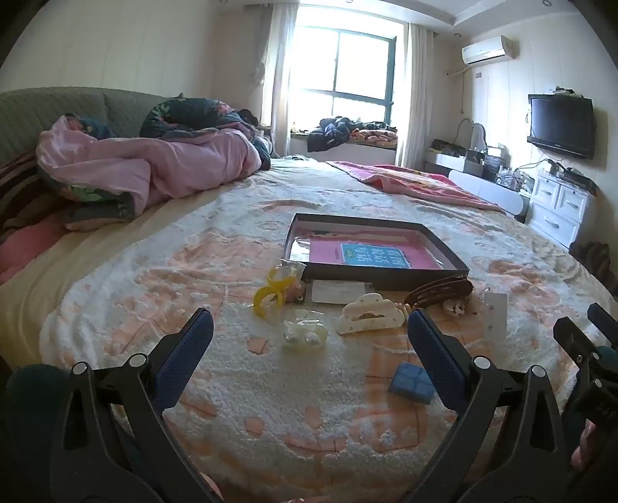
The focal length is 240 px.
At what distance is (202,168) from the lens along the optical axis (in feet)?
2.422

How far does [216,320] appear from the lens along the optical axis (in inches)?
9.77

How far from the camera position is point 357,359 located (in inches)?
8.42

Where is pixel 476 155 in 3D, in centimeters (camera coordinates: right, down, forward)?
(190.4, -103.1, 205.6)

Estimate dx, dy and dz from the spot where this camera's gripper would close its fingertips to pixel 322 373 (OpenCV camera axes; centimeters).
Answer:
(1.4, 8.3, 6.7)

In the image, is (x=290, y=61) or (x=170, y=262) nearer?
(x=170, y=262)

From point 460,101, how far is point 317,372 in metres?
3.635

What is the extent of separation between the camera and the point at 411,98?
2.364 meters

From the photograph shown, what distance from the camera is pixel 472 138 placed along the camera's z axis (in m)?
2.272

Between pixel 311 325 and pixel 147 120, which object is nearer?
pixel 311 325

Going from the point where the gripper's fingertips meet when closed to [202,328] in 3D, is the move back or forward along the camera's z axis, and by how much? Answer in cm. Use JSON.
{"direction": "back", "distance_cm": 3.6}

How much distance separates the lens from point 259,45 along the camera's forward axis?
214.5 centimetres

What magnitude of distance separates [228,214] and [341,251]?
12.27 inches

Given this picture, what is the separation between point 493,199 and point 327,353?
2.195 m

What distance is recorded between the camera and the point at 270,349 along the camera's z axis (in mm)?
220

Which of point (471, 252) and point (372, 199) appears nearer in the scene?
point (471, 252)

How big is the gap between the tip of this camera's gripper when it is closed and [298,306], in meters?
0.163

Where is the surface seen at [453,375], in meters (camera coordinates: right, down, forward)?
(0.050, 0.045, 0.062)

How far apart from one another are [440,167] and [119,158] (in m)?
3.049

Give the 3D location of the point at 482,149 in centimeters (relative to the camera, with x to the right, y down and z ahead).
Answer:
(201.8, -112.1, 203.9)

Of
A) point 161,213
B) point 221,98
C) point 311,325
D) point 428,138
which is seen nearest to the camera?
point 311,325

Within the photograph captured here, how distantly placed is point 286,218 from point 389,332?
1.371 ft

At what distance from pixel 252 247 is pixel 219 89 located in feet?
9.717

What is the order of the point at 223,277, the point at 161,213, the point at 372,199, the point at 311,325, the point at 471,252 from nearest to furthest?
the point at 311,325 < the point at 223,277 < the point at 471,252 < the point at 161,213 < the point at 372,199

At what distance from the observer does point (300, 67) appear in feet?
8.979

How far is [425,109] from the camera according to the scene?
8.012ft

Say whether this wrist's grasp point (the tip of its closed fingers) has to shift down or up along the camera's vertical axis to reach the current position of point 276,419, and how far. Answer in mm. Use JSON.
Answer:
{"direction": "down", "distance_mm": 106}
